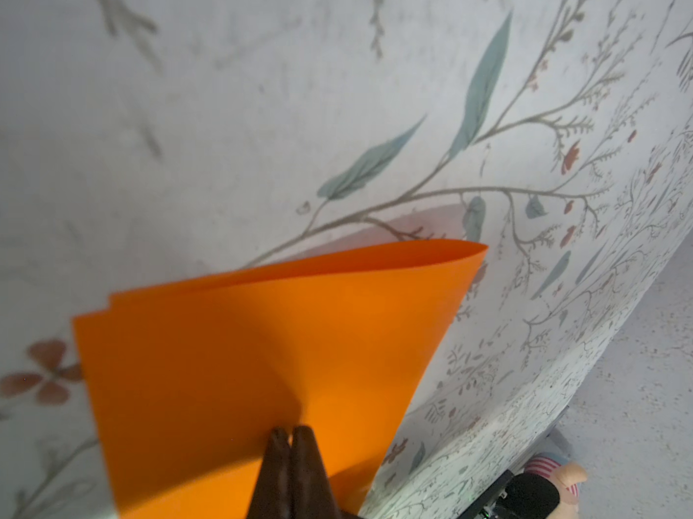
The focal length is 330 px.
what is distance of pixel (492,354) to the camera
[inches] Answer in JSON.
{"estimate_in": 7.7}
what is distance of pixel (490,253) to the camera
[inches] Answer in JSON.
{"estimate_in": 5.2}
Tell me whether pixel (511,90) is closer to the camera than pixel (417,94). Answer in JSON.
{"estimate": false}
